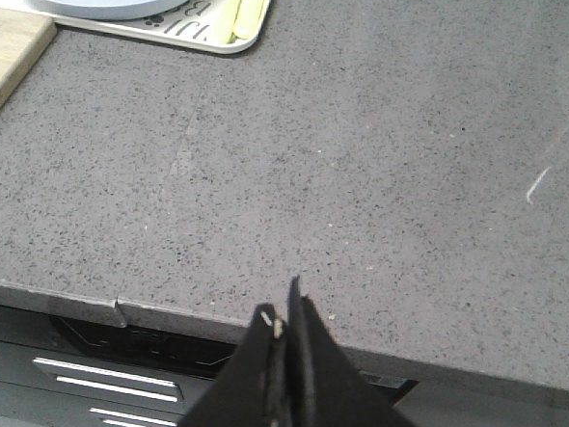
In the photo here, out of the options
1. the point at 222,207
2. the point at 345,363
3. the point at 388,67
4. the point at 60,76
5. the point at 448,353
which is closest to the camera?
the point at 345,363

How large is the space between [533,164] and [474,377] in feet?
0.648

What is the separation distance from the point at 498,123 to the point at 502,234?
12.1 centimetres

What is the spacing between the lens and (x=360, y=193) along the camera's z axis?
0.373 meters

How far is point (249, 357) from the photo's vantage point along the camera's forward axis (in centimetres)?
8.7

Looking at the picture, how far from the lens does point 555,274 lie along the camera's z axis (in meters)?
0.345

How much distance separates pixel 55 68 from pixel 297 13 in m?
0.248

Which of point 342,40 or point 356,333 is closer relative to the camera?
point 356,333

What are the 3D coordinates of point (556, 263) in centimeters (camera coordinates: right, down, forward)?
(19.7, 3.6, 35.0)

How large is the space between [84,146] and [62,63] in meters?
0.109

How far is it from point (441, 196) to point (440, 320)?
10.6 cm

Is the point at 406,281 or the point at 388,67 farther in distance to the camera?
the point at 388,67

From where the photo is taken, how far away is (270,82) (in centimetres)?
43.8

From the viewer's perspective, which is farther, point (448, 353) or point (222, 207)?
point (222, 207)

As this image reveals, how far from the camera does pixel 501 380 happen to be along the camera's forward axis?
302mm

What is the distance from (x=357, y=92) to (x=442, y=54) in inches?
4.34

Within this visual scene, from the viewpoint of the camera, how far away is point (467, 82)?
0.459m

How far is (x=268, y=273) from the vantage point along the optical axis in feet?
1.079

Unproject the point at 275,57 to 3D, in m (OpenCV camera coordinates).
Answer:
(-0.009, -0.151, 0.459)

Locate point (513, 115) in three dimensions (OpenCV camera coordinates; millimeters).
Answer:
(208, -90, 438)

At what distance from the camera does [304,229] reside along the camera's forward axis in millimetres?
351

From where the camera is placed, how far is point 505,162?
0.404m

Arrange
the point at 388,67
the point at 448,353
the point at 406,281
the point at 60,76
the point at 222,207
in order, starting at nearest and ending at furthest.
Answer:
the point at 448,353
the point at 406,281
the point at 222,207
the point at 60,76
the point at 388,67
